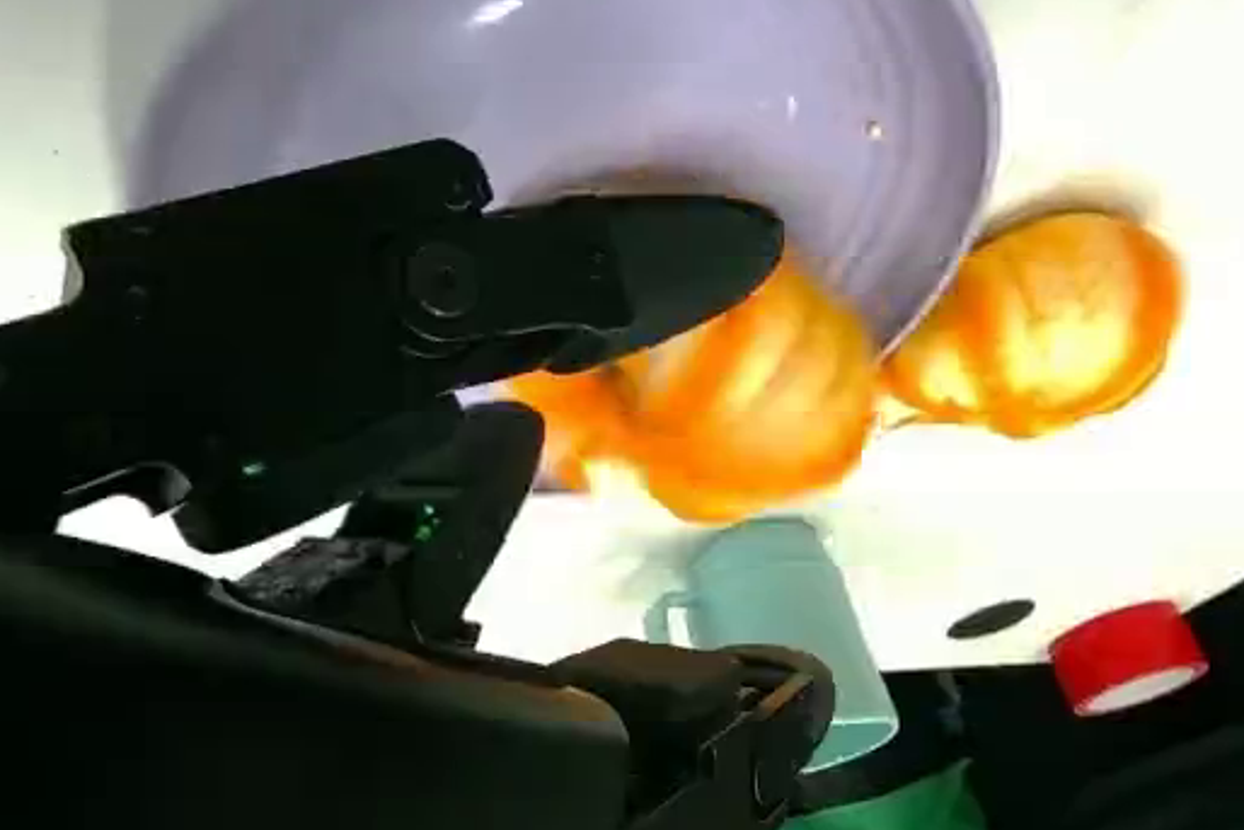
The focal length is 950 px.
Would a gripper entering from the right border of the photo reach the red roll sooner than one entering from the left border? yes
To centre the red roll in the frame, would a right or left pan of the camera help? right
